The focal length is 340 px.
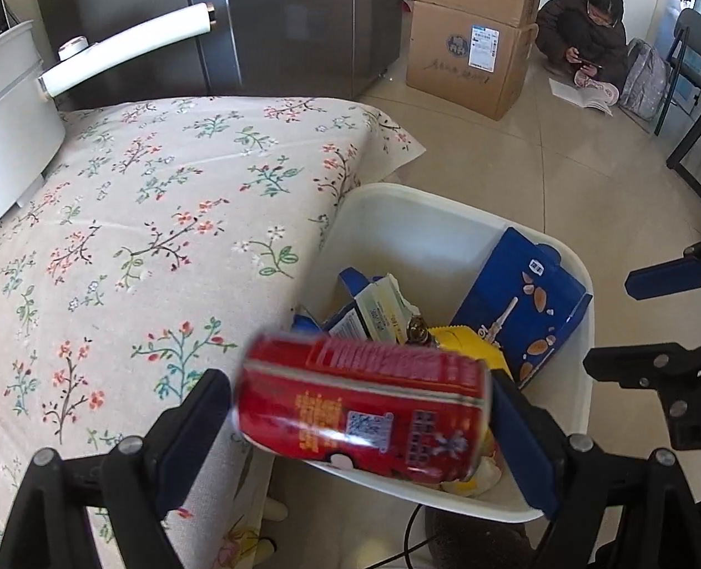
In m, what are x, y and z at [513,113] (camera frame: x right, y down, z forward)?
(0.515, -0.542, 0.898)

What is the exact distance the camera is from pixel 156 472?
0.204 ft

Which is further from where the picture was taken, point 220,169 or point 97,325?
point 220,169

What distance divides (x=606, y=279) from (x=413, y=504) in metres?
0.563

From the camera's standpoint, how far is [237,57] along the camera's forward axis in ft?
1.207

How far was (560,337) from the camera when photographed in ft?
0.703

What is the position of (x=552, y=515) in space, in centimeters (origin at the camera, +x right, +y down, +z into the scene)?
(4.7, 5.4, 5.5)

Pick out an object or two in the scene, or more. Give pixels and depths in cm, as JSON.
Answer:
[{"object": "red drink can", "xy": [362, 404], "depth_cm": 9.7}, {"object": "crouching person", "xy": [584, 38], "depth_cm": 102.8}, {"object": "white plastic bin", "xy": [579, 404], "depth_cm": 17.9}, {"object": "floral cloth", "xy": [118, 243], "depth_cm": 18.6}]

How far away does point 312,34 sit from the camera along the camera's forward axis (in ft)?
1.636

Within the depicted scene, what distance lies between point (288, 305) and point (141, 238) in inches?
4.43

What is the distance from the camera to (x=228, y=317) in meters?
0.156

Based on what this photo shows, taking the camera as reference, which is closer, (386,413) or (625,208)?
(386,413)

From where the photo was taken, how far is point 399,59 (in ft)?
3.282

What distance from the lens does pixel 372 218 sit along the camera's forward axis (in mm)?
295

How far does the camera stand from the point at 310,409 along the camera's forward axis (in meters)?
0.099

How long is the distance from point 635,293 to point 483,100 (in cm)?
89.4

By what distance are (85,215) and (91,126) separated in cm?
20.3

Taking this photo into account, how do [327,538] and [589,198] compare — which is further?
[589,198]
